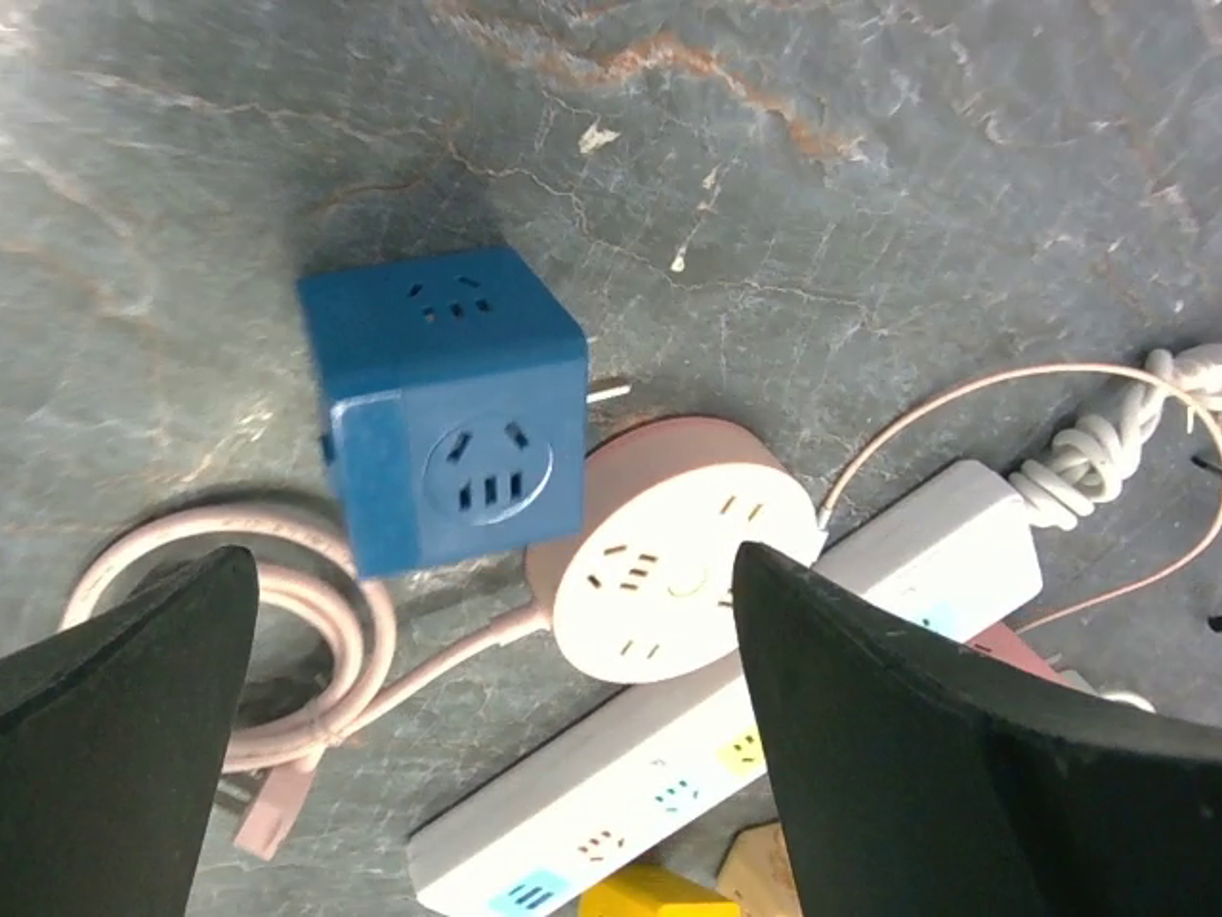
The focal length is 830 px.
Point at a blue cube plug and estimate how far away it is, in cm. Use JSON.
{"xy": [445, 342], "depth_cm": 18.2}
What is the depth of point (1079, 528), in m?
0.401
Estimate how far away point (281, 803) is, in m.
0.290
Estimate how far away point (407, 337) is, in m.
0.183
